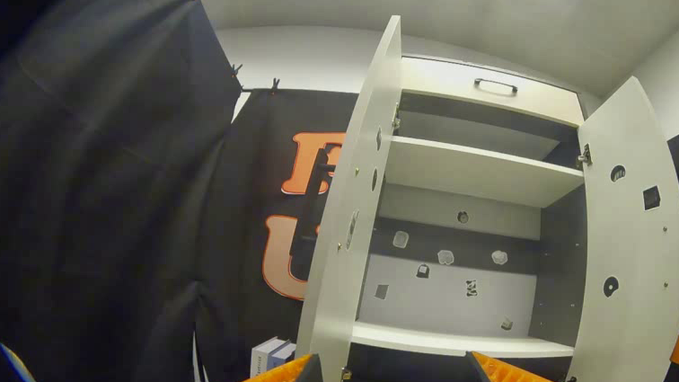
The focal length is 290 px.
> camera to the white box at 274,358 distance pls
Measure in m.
About 0.450 meters
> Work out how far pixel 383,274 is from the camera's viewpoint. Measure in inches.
About 29.1 inches
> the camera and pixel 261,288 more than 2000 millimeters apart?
Nope
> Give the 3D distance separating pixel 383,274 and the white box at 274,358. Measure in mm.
About 397 millimeters
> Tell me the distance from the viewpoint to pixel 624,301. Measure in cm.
About 25.7 centimeters
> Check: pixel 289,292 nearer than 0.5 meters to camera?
Nope
